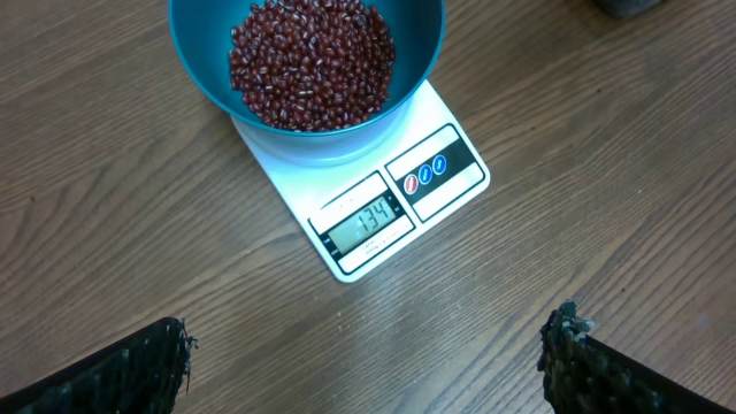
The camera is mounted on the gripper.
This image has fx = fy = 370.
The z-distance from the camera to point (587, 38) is 35.2 centimetres.
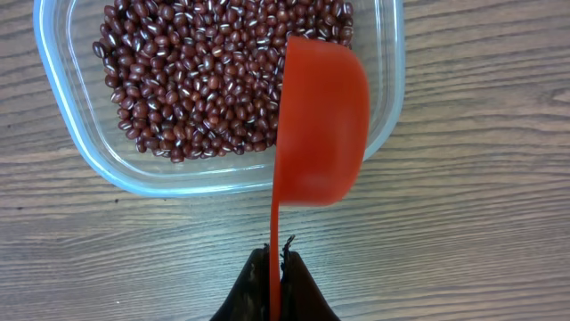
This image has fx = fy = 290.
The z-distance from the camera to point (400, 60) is 12.9 centimetres.
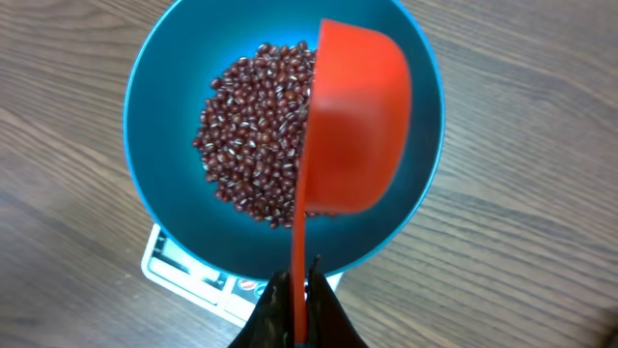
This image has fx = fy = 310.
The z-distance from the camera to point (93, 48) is 28.4 centimetres.
